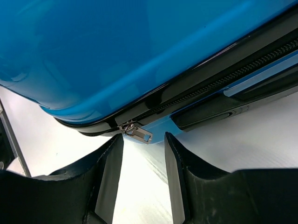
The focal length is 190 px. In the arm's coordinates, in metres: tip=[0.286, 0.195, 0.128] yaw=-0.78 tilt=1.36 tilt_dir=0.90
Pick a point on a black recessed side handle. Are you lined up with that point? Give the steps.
Black recessed side handle: at (209, 116)
Going straight down, the gripper lands at: (141, 139)
Offset right in the picture ≈ 0.052 m
Offset up in the picture ≈ 0.016 m
Picture right, in the arm's axes = (cos(yaw), sin(yaw)) = (cos(-0.78), sin(-0.78)) = (0.711, -0.703)
Picture up, in the arm's axes = (-sin(yaw), cos(yaw)) = (0.703, 0.711)
Move = offset right × picture right + offset up × picture up = 0.052 × (0.711, -0.703) + 0.016 × (0.703, 0.711) = (0.048, -0.025) m
New position = tip + move = (0.286, 0.195) + (0.048, -0.025) = (0.334, 0.170) m
Distance to move = √(0.048² + (-0.025)²) = 0.054 m
Lined up (within 0.02 m)? 0.054 ≥ 0.02, so no
